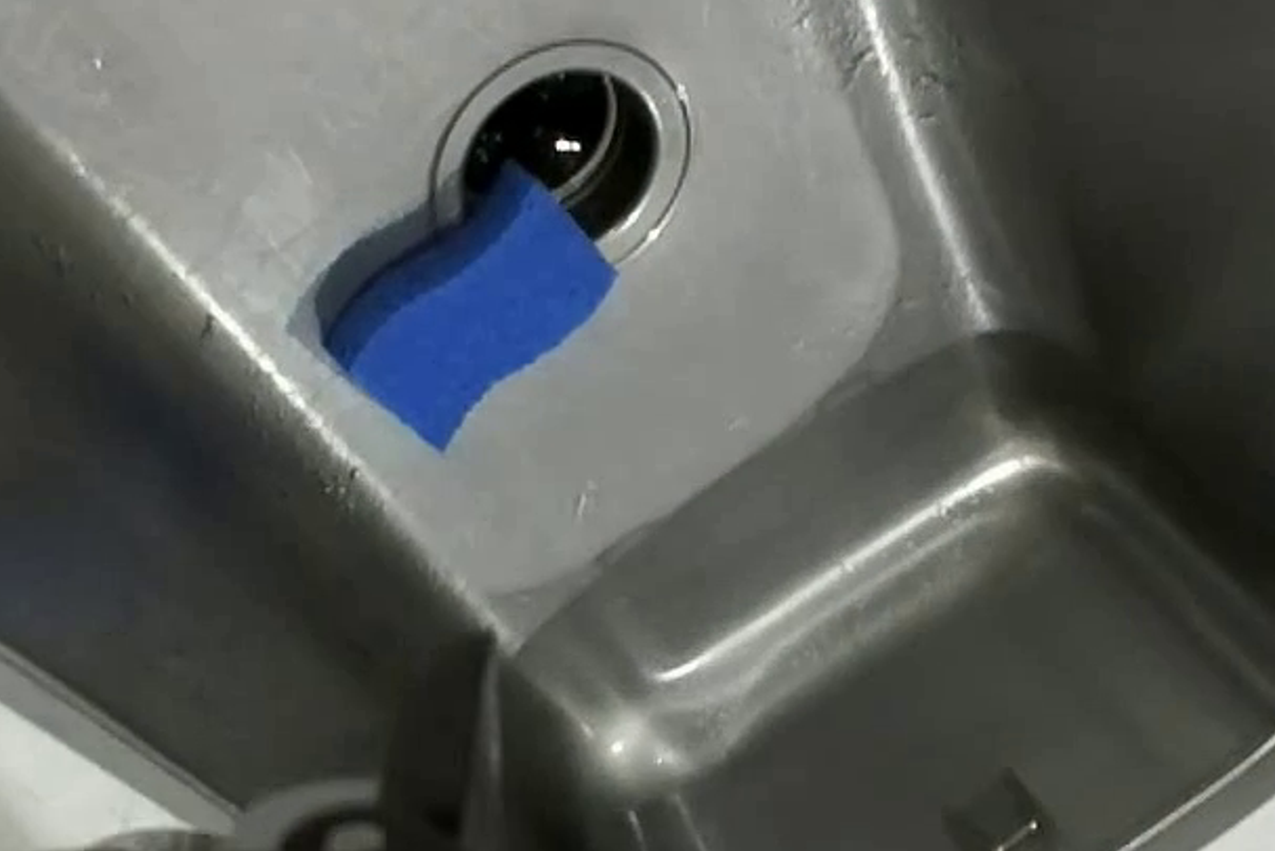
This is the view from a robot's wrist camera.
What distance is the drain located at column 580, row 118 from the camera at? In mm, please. approximately 643mm
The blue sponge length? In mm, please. approximately 112mm
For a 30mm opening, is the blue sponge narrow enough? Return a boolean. false
